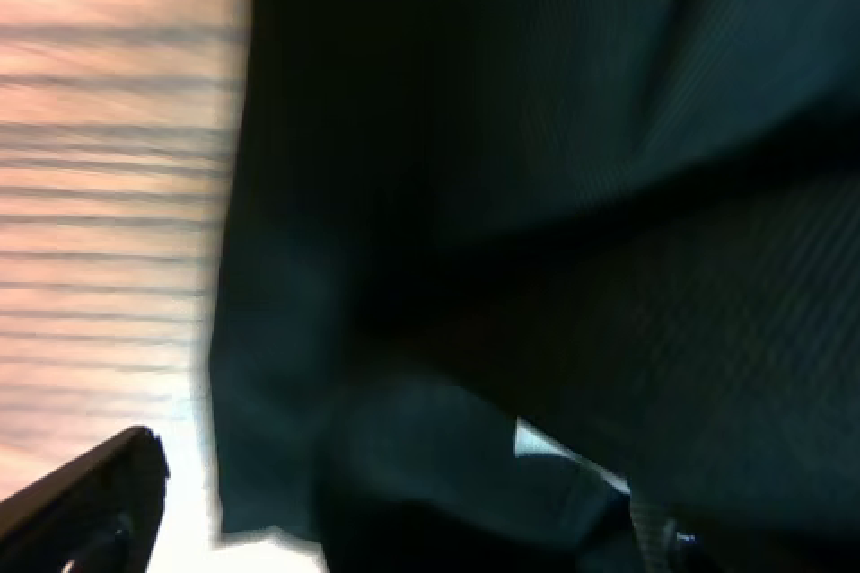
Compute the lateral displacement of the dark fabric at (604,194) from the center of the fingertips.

46 millimeters right

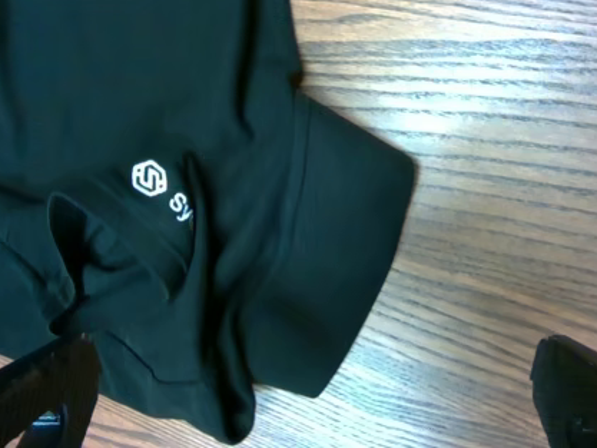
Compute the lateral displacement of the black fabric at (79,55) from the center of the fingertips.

150 millimeters left

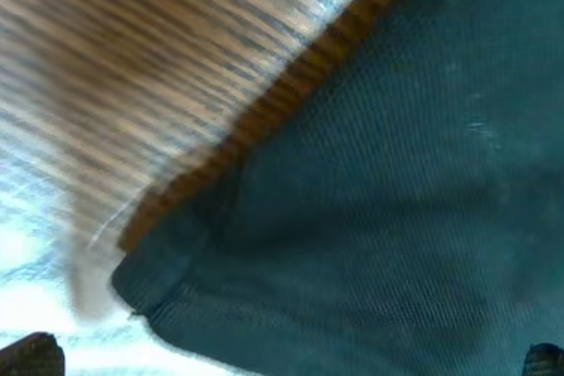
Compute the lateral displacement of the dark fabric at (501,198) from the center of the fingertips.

43 millimeters right

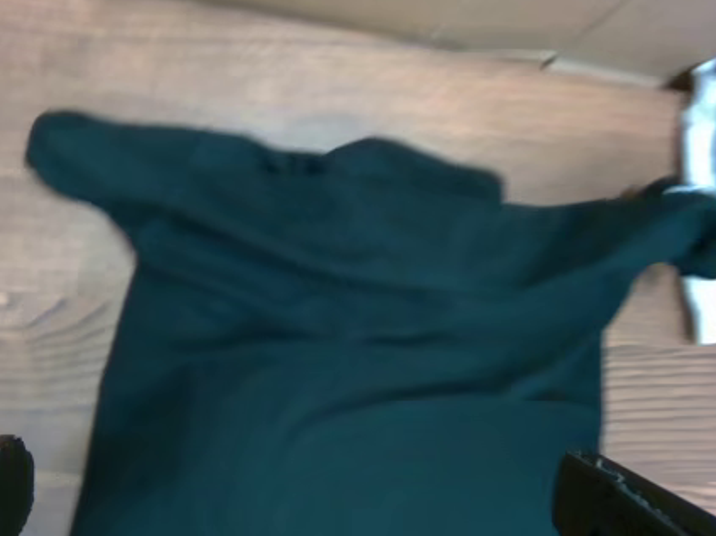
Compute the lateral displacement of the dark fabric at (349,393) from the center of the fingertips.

42 millimeters right

